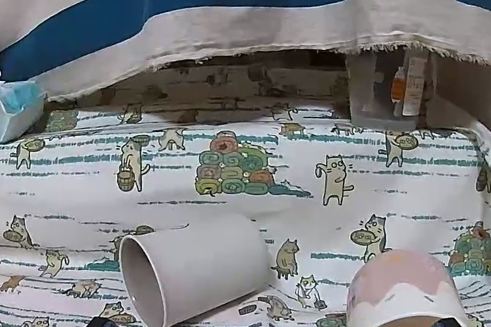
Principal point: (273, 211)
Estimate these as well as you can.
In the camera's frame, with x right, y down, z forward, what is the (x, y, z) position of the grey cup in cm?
(-5.9, 4.8, 27.1)
